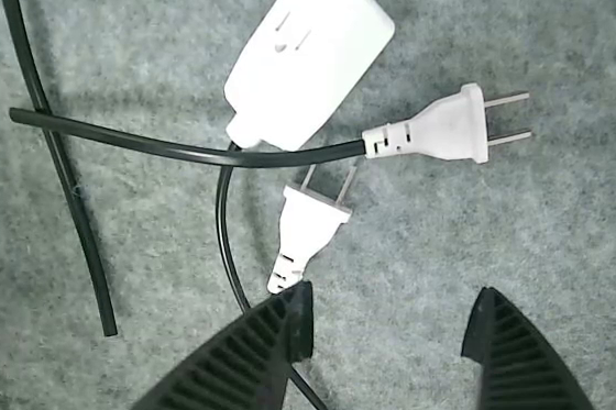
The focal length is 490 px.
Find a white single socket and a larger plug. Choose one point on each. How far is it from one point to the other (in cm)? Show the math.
White single socket: pixel (309, 50), depth: about 13.7 cm
Larger plug: pixel (438, 132), depth: about 15.7 cm
Difference across the image: about 4.3 cm
Depth difference = 15.7 - 13.7 = 2.0 cm
Straight-line distance = sqrt(difference across the image^2 + depth difference^2) = sqrt(4.3^2 + 2.0^2) = 4.7 cm
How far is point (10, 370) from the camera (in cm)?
20.5
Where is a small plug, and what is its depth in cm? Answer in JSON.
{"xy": [308, 223], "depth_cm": 16.8}
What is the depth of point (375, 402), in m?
0.199
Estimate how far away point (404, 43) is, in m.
0.162
